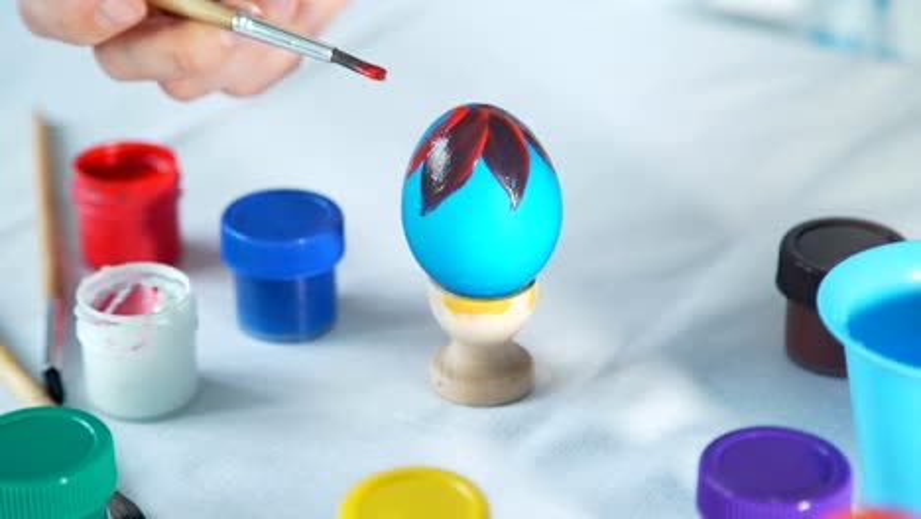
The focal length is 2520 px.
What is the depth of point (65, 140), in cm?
87.0
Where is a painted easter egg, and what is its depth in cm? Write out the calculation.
Pixel: (481, 203)
Endpoints: (473, 105), (489, 295)
Span in pixels = sqrt((489 - 473)^2 + (295 - 105)^2) = 191 px
Actual span: about 5.3 cm
Depth = focal length * actual span / span in pixels = 2520 * 5.3 / 191 = 69.9 cm
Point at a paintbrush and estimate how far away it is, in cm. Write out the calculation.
Pixel: (50, 262)
Endpoints: (38, 115), (58, 402)
Span in pixels = sqrt((58 - 38)^2 + (402 - 115)^2) = 288 px
Actual span: about 8.8 cm
Depth = focal length * actual span / span in pixels = 2520 * 8.8 / 288 = 77.0 cm
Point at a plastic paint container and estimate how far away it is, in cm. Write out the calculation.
Pixel: (807, 276)
Endpoints: (799, 364), (835, 219)
Span in pixels = sqrt((835 - 799)^2 + (364 - 219)^2) = 149 px
Actual span: about 4.4 cm
Depth = focal length * actual span / span in pixels = 2520 * 4.4 / 149 = 74.4 cm
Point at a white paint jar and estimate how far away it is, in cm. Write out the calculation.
Pixel: (138, 339)
Endpoints: (130, 264), (144, 417)
Span in pixels = sqrt((144 - 130)^2 + (417 - 264)^2) = 154 px
Actual span: about 4.4 cm
Depth = focal length * actual span / span in pixels = 2520 * 4.4 / 154 = 72.0 cm
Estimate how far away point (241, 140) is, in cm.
86.8
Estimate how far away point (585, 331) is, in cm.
76.2
